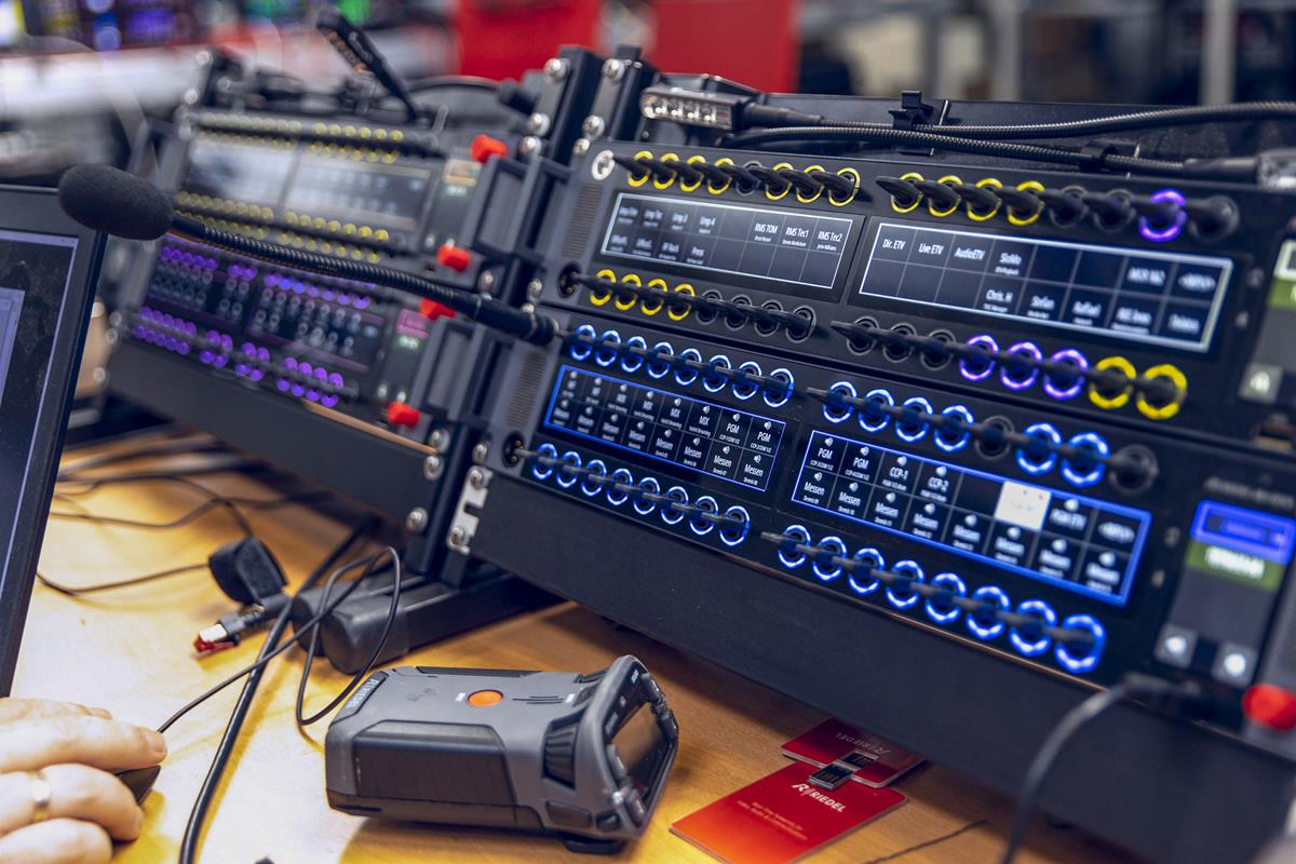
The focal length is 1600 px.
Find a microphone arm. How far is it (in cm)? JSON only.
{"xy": [378, 277], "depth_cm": 77.2}
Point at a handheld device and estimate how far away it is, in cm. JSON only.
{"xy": [507, 748], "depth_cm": 65.6}
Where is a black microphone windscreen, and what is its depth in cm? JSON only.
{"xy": [115, 202], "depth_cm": 69.6}
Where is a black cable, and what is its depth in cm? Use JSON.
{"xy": [959, 145], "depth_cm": 74.4}
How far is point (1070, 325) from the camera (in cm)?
66.8
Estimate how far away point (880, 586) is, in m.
0.687
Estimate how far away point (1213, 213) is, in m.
0.636
